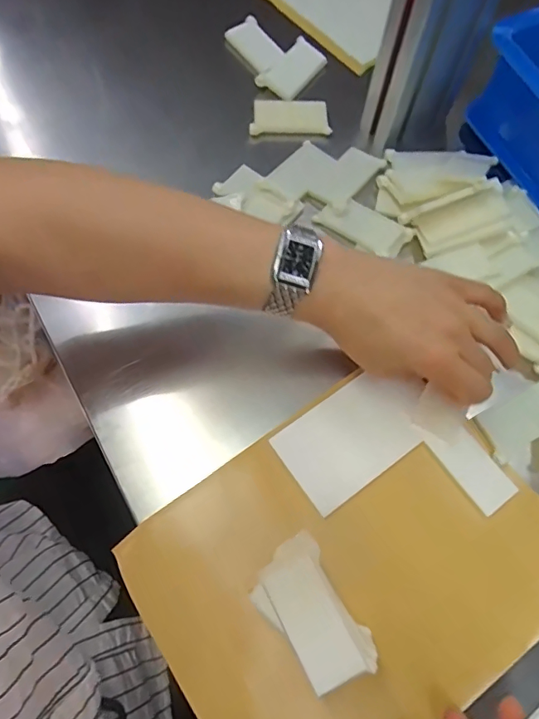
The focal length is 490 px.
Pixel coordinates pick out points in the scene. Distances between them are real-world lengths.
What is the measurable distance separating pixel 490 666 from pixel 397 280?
9.90 inches

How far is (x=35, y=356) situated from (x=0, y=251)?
24.36 inches

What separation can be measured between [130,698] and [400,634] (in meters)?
0.202

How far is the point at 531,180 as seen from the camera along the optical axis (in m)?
0.444

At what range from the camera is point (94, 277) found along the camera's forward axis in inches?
11.30

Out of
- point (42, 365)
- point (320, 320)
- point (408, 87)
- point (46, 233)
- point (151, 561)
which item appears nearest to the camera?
point (46, 233)

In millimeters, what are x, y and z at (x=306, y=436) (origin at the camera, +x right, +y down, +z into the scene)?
(27, 56, 358)

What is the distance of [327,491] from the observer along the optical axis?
1.137 feet

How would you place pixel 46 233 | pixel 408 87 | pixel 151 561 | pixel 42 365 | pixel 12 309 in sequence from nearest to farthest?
pixel 46 233
pixel 151 561
pixel 408 87
pixel 12 309
pixel 42 365

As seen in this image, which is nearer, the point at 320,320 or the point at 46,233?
the point at 46,233

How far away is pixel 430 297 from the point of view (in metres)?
0.299

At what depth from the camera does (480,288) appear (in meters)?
0.329

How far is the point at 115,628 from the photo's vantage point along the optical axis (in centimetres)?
37.5

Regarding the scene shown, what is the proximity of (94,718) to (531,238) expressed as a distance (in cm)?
45.4

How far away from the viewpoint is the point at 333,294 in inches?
11.81

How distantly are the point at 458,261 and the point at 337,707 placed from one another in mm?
336

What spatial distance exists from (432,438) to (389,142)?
0.279 m

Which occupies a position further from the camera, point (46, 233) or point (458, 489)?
point (458, 489)

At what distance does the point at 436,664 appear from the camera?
31.9 cm

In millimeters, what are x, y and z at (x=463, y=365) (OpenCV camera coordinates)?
(122, 4, 306)

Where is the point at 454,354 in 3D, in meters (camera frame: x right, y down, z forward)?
(0.115, -0.003, 0.303)

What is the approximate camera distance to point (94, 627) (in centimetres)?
36.0
